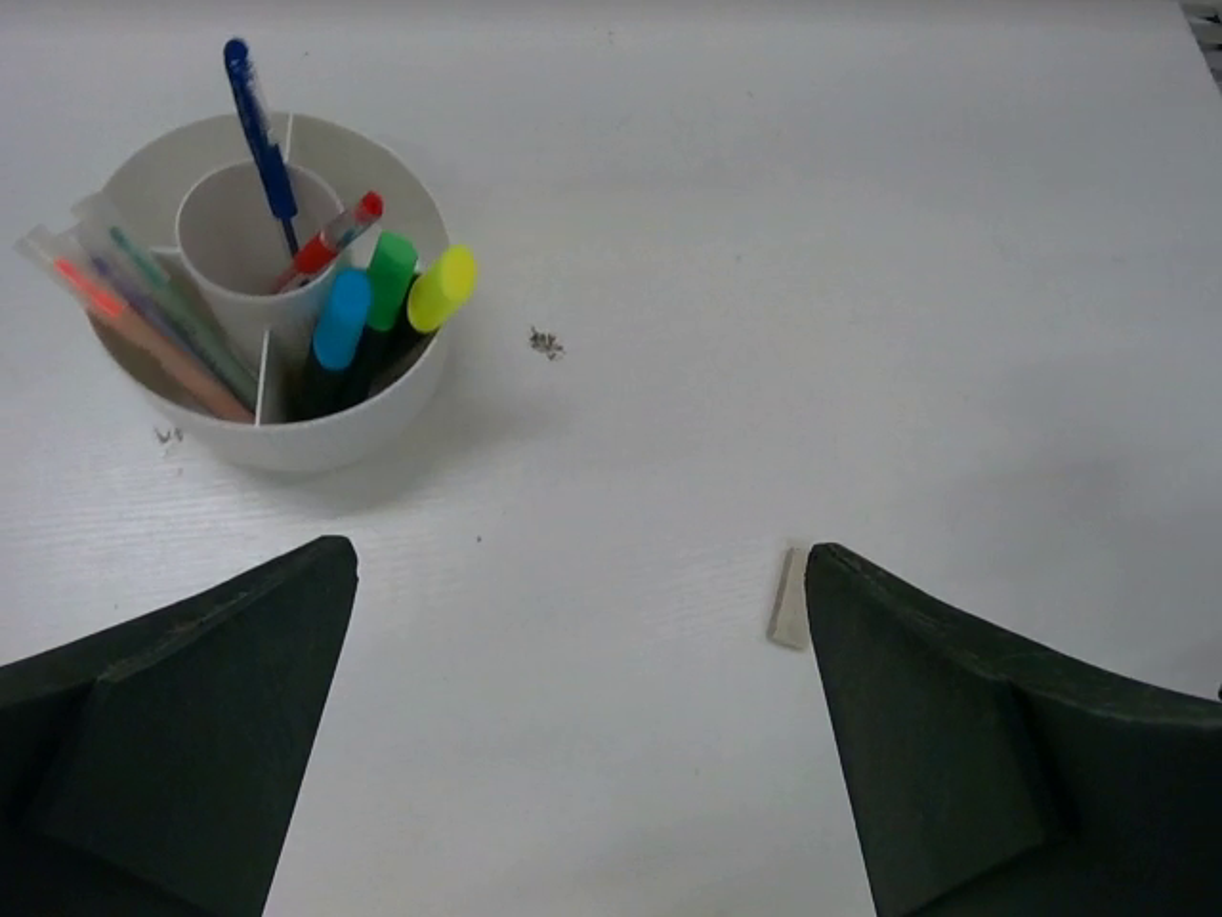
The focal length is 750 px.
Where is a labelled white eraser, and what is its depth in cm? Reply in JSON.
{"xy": [791, 625], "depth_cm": 40.8}
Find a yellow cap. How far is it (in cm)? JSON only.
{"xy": [443, 287], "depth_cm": 28.4}
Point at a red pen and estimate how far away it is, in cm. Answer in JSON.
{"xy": [358, 218], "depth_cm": 25.9}
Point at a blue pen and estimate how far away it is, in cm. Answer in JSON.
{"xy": [239, 71], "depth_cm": 26.0}
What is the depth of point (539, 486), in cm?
40.2
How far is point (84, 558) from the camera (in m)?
0.347
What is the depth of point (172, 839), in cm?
8.9
